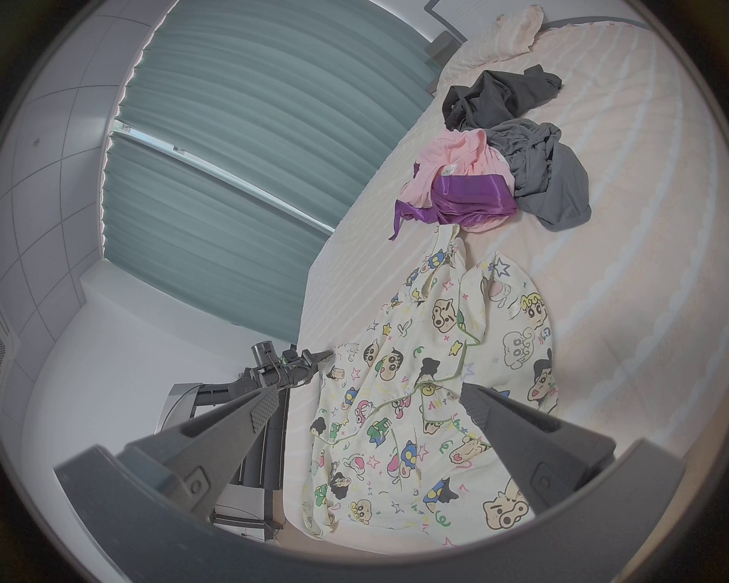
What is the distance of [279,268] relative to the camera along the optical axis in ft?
6.028

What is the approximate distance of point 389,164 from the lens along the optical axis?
0.940 m

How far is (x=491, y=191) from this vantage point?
0.713 feet

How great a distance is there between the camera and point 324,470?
0.328m

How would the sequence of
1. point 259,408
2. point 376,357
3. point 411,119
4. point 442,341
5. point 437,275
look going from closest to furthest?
point 259,408, point 442,341, point 437,275, point 376,357, point 411,119

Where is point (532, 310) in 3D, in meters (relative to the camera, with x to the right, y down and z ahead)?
(0.182, 0.020, 0.173)

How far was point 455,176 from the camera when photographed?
276 mm

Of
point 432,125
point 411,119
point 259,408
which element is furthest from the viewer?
point 411,119

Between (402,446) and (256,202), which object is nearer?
(402,446)

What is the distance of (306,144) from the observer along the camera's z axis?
3.943ft

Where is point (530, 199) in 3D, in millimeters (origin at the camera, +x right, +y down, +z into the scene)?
(216, -120, 192)

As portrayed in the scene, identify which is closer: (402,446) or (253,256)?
(402,446)

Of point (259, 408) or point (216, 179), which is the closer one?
point (259, 408)

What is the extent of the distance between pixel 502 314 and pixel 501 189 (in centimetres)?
16.1

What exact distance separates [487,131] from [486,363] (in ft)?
1.167

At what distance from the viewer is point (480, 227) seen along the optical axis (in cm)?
27.8

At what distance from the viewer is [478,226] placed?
278 millimetres

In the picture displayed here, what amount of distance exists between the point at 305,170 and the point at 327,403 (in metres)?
1.524

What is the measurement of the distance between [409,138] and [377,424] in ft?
3.960

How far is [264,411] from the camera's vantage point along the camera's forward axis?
0.249ft

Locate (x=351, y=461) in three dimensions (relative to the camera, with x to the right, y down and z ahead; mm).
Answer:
(-23, 308, 289)

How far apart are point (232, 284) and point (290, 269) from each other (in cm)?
66.1

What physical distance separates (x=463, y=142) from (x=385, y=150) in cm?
135.0
